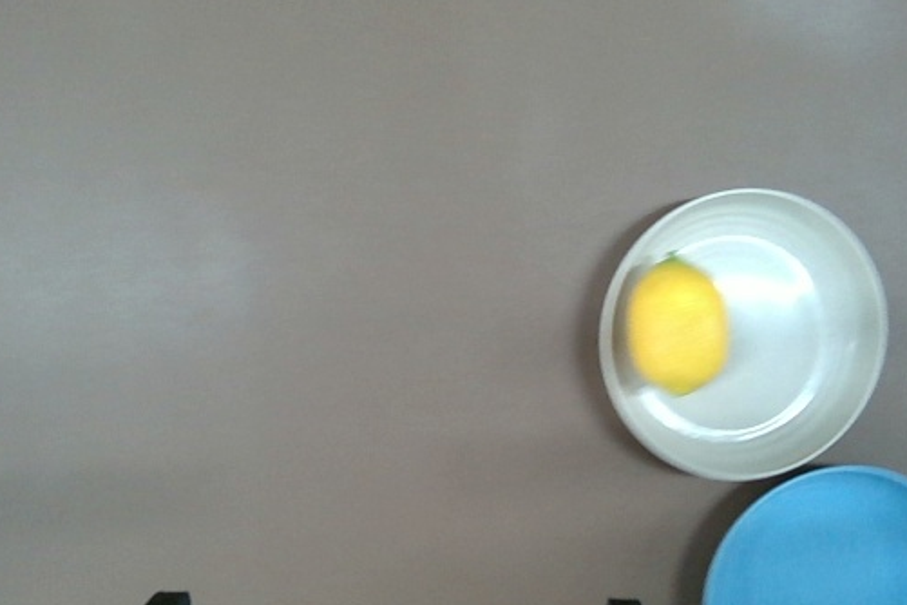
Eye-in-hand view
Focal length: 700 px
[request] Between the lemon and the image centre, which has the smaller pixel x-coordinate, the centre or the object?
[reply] the centre
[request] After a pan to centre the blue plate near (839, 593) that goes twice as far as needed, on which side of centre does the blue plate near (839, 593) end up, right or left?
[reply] left
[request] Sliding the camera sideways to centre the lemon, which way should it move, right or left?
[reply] right
